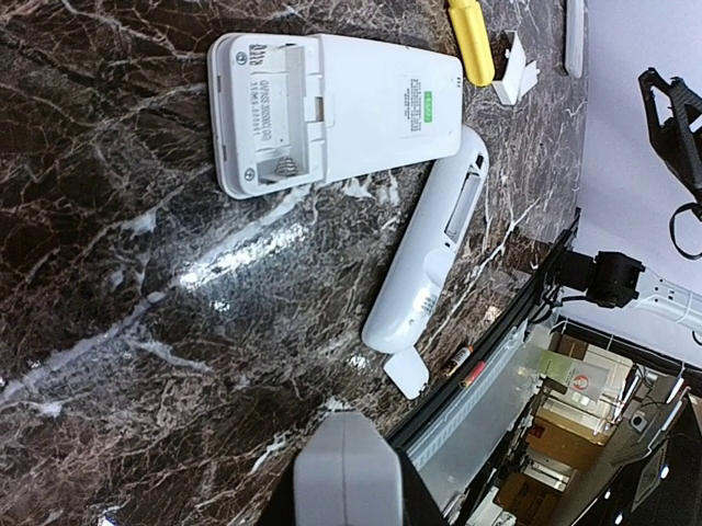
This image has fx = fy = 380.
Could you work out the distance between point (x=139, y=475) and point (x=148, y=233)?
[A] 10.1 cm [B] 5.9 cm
[A] 10.1 cm
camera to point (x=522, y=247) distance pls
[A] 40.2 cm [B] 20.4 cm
[A] 40.2 cm
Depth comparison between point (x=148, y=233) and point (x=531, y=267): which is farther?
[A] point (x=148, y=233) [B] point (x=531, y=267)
[B] point (x=531, y=267)
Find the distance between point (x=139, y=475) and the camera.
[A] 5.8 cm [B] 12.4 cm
[B] 12.4 cm
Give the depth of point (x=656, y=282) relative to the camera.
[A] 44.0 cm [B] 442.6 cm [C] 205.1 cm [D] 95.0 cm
[A] 44.0 cm
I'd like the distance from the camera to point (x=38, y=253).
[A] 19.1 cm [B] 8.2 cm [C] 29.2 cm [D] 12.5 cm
[B] 8.2 cm
